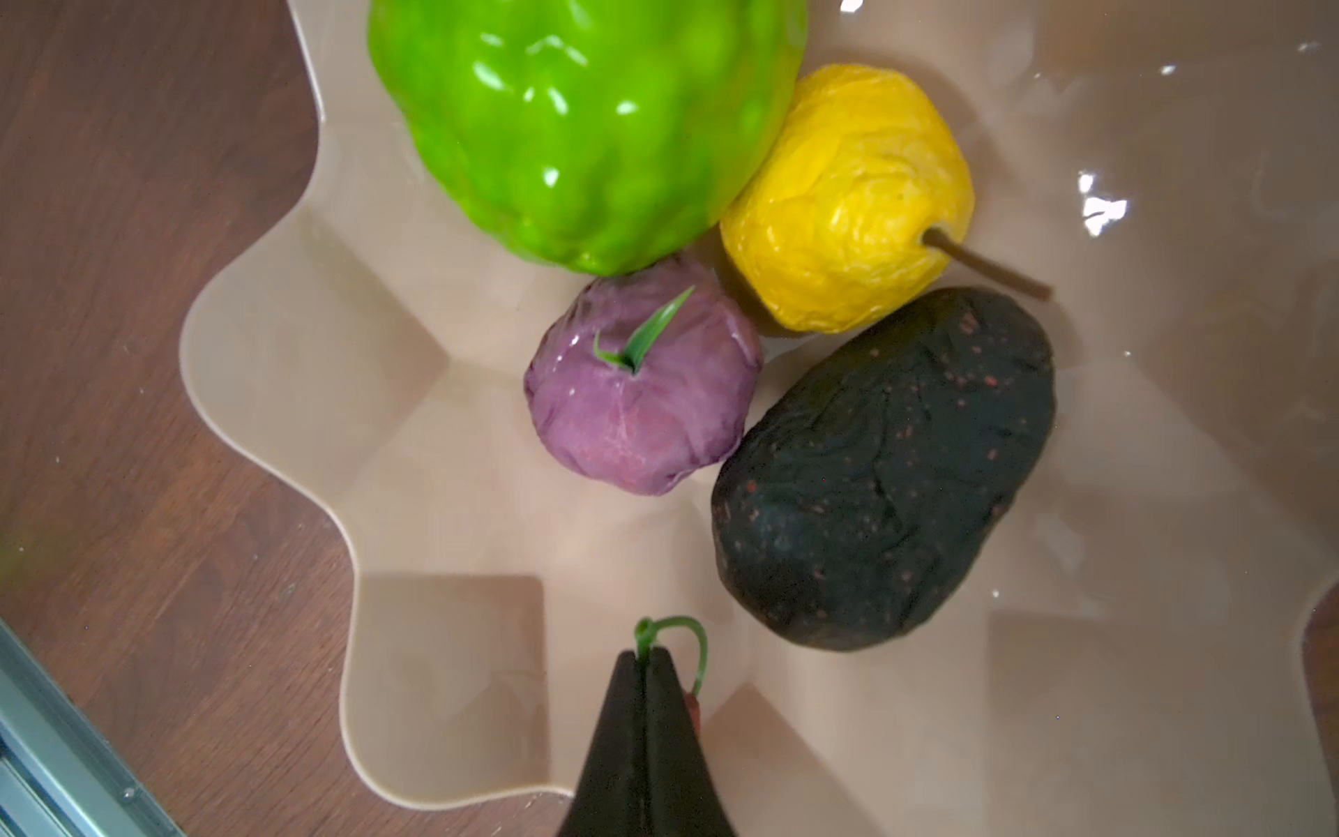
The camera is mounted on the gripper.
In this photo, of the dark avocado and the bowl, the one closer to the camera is the dark avocado.
